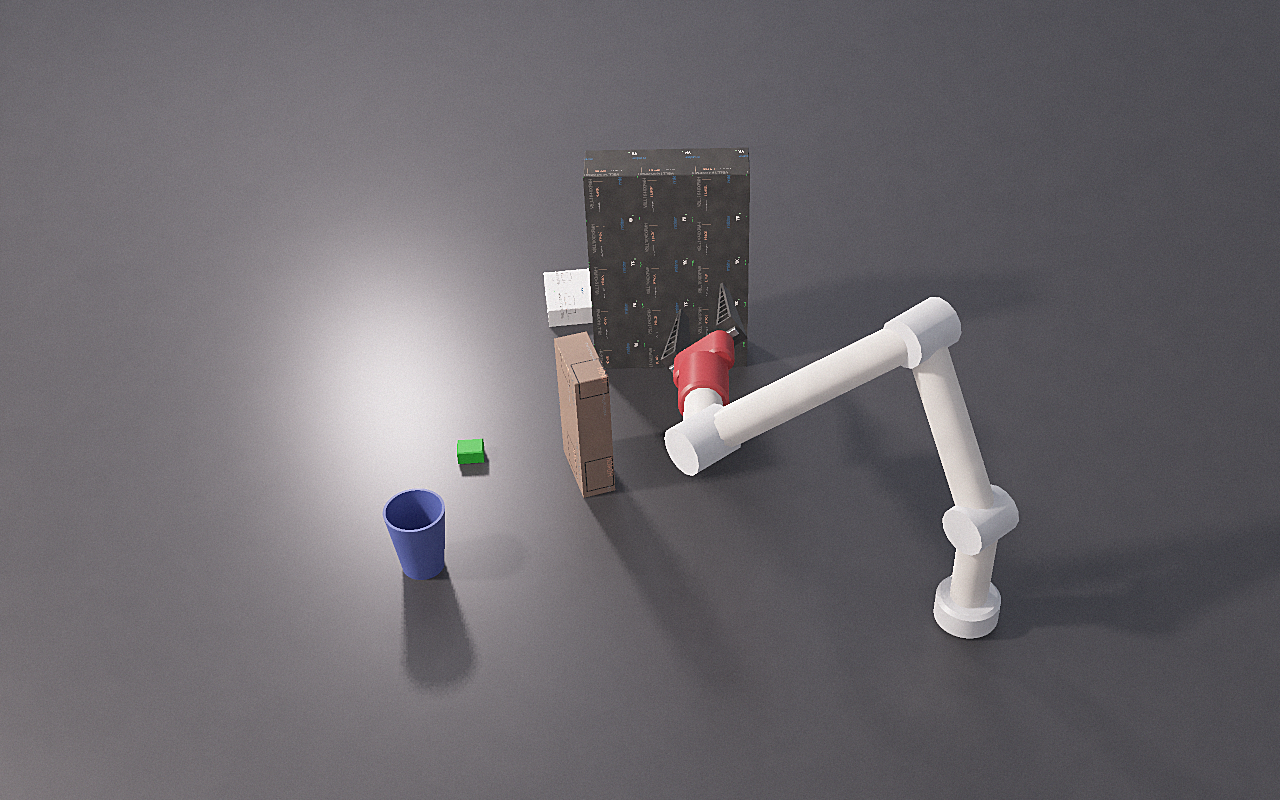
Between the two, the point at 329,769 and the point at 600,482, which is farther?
the point at 600,482

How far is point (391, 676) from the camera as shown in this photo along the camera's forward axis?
1615 millimetres

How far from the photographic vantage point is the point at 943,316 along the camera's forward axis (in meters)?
1.484

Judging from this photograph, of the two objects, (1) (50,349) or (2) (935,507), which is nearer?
(2) (935,507)

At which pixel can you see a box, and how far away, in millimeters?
(568,297), 2066 millimeters

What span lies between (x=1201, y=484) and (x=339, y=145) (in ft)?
4.588

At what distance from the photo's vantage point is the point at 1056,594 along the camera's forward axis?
1672 mm

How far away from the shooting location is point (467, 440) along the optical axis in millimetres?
1867

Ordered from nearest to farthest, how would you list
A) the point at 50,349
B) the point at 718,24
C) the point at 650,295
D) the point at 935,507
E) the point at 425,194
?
the point at 935,507
the point at 650,295
the point at 50,349
the point at 425,194
the point at 718,24

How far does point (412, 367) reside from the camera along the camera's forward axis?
2.008 metres

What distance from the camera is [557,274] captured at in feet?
6.914

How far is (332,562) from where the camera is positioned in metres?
1.744

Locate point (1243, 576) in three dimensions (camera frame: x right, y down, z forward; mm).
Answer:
(662, 193, 1683)

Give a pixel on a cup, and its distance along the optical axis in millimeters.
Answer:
[417, 531], 1656 millimeters

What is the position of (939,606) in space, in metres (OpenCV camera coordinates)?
(0.317, 0.219, 1.625)

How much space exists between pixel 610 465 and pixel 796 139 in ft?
2.737

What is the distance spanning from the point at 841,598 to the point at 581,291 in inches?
24.27

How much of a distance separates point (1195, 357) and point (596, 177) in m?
0.809

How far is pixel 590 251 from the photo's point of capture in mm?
1873
